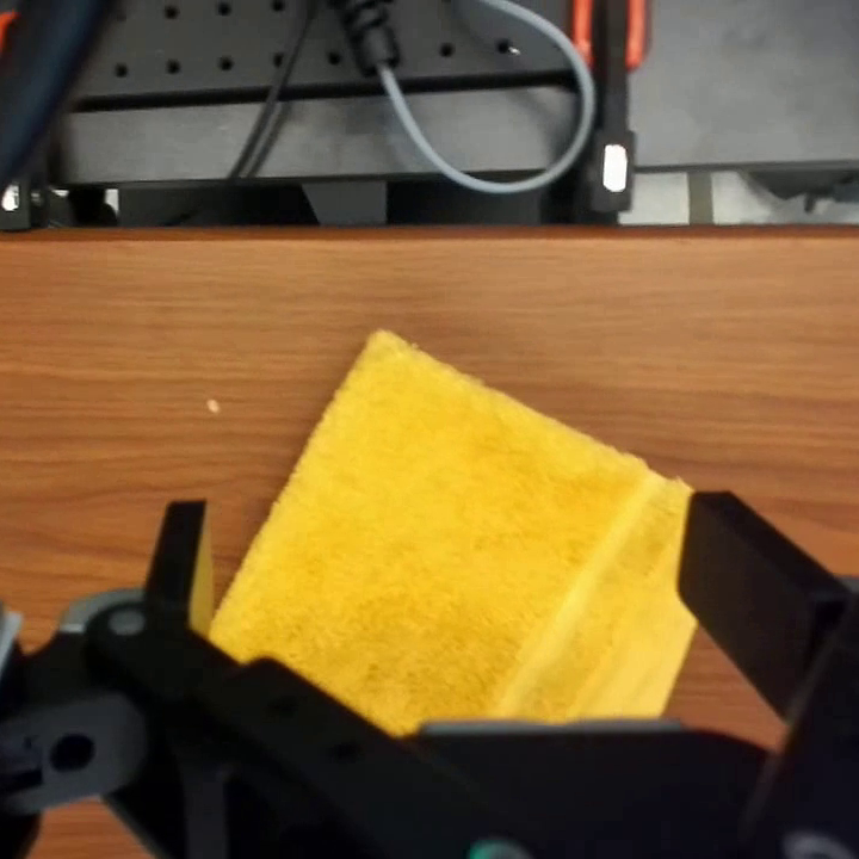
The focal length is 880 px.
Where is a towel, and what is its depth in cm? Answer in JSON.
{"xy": [442, 525], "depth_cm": 37.2}
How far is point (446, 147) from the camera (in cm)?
42.1
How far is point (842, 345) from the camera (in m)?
0.371
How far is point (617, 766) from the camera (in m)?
0.090
